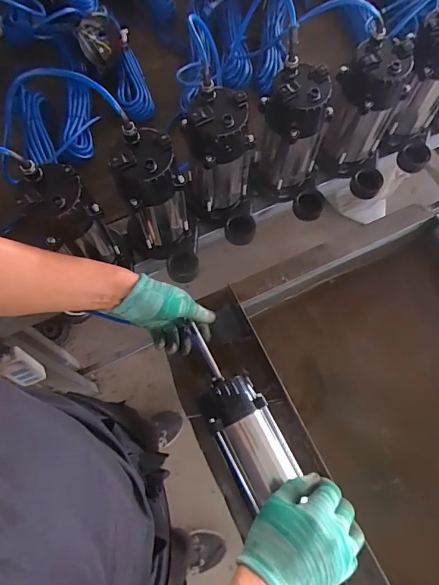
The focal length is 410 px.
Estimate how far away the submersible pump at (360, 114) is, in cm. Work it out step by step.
Endpoints: (385, 35), (335, 177)
Actual span ≈ 26.5 cm
Span in pixels = √((385 - 335)² + (177 - 35)²) = 151 px
Depth = focal length × actual span / span in pixels = 410 × 26.5 / 151 = 72.0 cm
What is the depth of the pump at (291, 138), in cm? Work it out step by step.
Endpoints: (311, 64), (298, 218)
Actual span ≈ 26.6 cm
Span in pixels = √((311 - 298)² + (218 - 64)²) = 155 px
Depth = focal length × actual span / span in pixels = 410 × 26.6 / 155 = 70.4 cm
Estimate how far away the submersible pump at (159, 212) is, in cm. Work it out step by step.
Endpoints: (132, 122), (180, 284)
Actual span ≈ 26.8 cm
Span in pixels = √((180 - 132)² + (284 - 122)²) = 169 px
Depth = focal length × actual span / span in pixels = 410 × 26.8 / 169 = 65.0 cm
